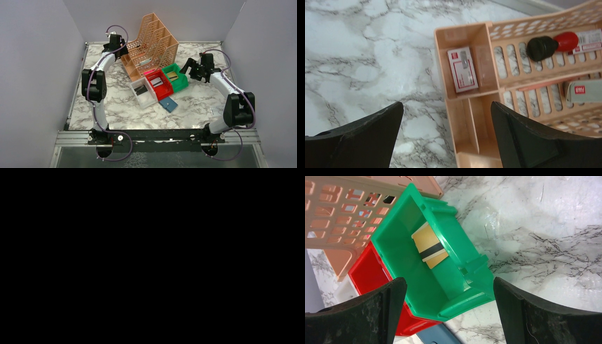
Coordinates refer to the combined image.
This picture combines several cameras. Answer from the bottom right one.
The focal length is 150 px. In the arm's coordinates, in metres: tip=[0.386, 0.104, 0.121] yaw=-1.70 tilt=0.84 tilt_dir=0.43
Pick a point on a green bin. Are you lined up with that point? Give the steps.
Green bin: pixel (459, 246)
Where the gripper would land if lowered vertically: (459, 274)
Offset right in the picture ≈ -0.012 m
Offset up in the picture ≈ 0.030 m
Picture right, in the arm's axes = (cos(yaw), sin(yaw)) = (cos(-1.70), sin(-1.70)) = (-0.129, -0.992)
Picture up, in the arm's axes = (-sin(yaw), cos(yaw)) = (0.992, -0.129)
Move = offset right * picture right + offset up * picture up = -0.012 * (-0.129, -0.992) + 0.030 * (0.992, -0.129) = (0.031, 0.008) m
Goal = tip + move = (0.386, 0.104) + (0.031, 0.008) = (0.417, 0.112) m
Length of the move = sqrt(0.031^2 + 0.008^2) = 0.032 m
Lined up (within 0.02 m)? 0.032 >= 0.02, so no
